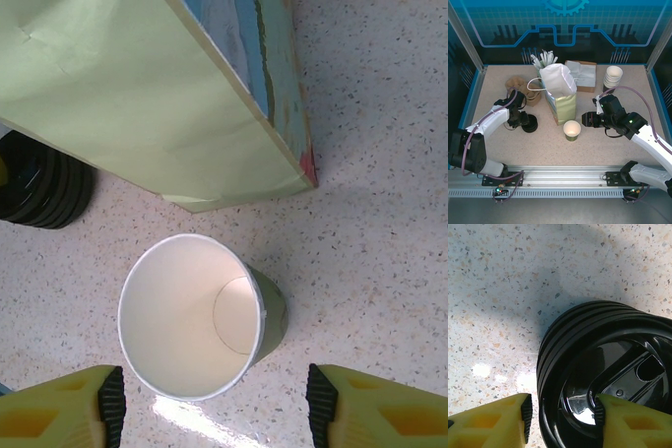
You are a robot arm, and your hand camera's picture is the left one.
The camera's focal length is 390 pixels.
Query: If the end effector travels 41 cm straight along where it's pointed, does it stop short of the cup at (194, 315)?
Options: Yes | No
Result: No
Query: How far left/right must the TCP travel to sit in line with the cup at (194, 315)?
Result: Left: 0.013 m
